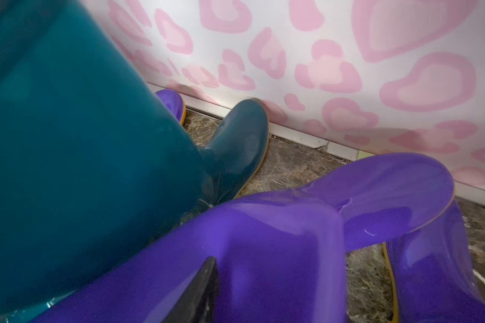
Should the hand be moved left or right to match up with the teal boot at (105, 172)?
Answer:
left
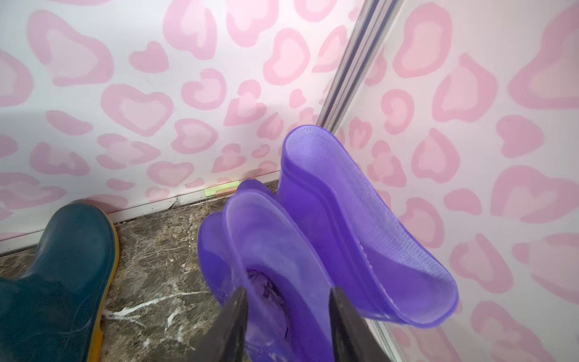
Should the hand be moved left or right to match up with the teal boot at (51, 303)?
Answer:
left
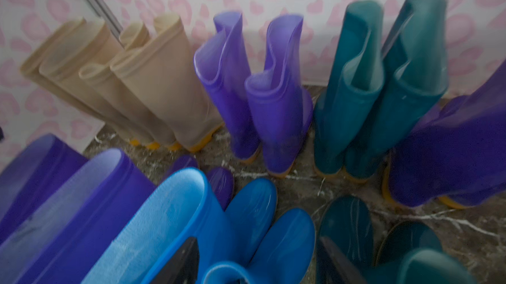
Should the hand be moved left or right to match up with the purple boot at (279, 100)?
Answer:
right
